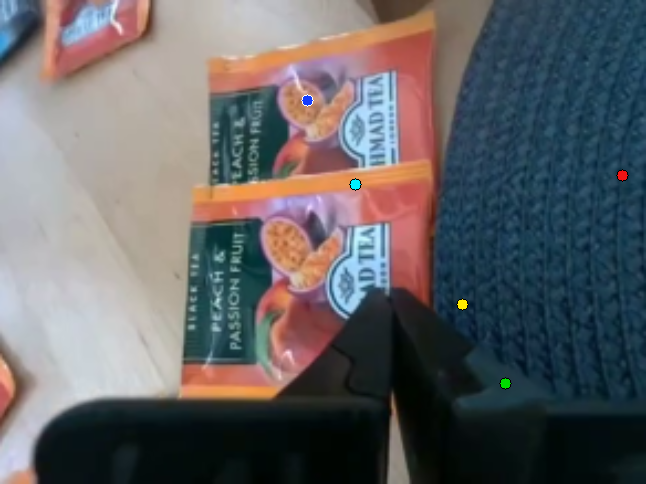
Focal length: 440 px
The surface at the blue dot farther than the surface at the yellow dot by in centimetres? Around 3.0 cm.
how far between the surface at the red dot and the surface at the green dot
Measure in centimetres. Around 6.4 cm.
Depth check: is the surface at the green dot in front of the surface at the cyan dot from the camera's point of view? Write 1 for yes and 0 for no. 1
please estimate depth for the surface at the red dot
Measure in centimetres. Around 9.5 cm.
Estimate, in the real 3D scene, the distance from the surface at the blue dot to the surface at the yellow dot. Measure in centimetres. Around 7.7 cm.
